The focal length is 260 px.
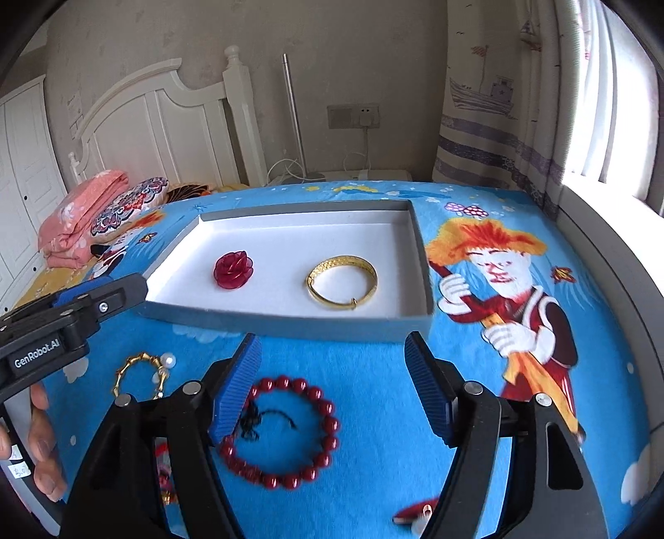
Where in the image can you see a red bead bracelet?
(278, 431)

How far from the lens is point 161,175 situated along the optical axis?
96.2 cm

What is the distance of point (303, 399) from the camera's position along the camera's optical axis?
6.21 inches

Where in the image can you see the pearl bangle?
(143, 373)

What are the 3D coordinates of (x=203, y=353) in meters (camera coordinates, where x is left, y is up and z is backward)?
(0.112, -0.068, -0.192)

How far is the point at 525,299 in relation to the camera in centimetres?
19.2

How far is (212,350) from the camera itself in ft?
0.637

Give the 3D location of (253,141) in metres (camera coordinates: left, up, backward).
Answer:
(0.294, 0.487, -0.819)

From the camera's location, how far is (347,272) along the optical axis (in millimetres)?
244

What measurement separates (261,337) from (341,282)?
0.087m

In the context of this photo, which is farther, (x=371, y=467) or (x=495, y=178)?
(x=495, y=178)

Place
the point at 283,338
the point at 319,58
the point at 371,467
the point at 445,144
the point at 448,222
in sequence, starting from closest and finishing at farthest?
the point at 371,467 → the point at 283,338 → the point at 448,222 → the point at 445,144 → the point at 319,58

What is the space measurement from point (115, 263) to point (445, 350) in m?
0.506

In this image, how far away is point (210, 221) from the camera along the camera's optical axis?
336 millimetres

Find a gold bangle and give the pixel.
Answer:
(342,282)

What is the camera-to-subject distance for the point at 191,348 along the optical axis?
0.197 metres

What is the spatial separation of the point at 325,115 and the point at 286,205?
0.661 m

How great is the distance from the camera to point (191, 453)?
0.146ft

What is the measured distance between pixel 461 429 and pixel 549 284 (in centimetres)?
23.7

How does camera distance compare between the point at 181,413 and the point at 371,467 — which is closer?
the point at 181,413
